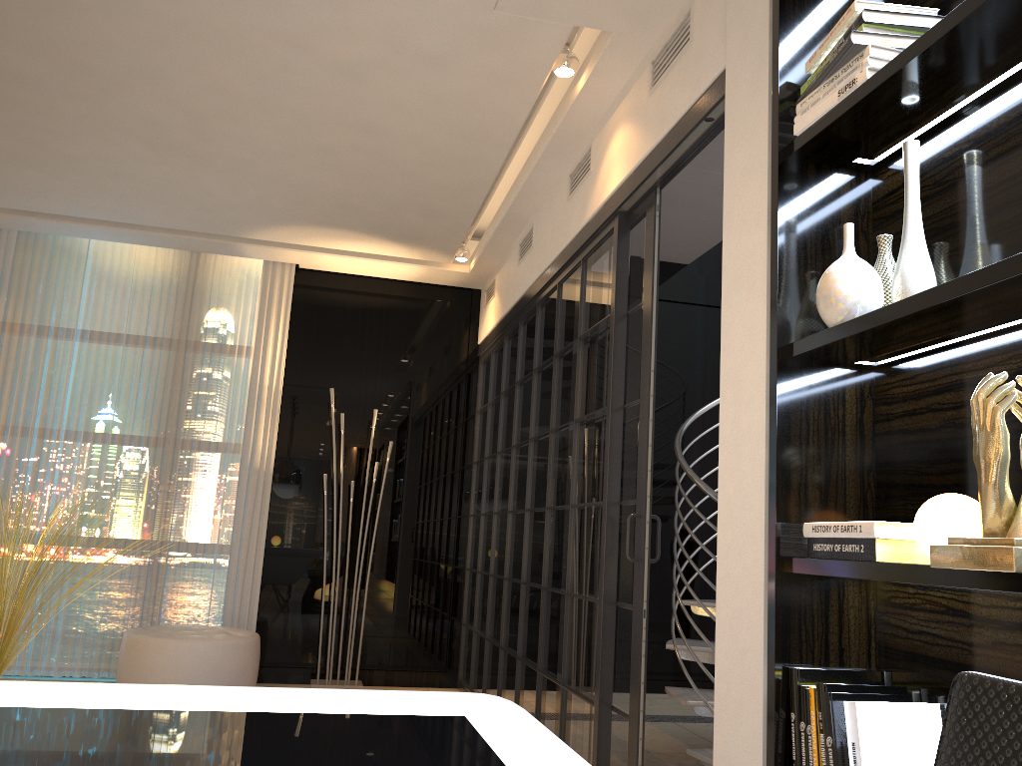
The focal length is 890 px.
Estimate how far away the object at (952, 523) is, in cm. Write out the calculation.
Opposite edges: (914, 532), (981, 508)
Physical size ≈ 12.1 cm
Apparent size = √((981 − 914)² + (532 − 508)²) = 71 px
Depth = focal length × physical size / apparent size = 890 × 12.1 / 71 = 151.7 cm
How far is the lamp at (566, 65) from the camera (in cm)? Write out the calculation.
Opposite edges: (570, 46), (556, 76)
Physical size ≈ 12.4 cm
Apparent size = √((570 − 556)² + (76 − 46)²) = 33 px
Depth = focal length × physical size / apparent size = 890 × 12.4 / 33 = 334.4 cm
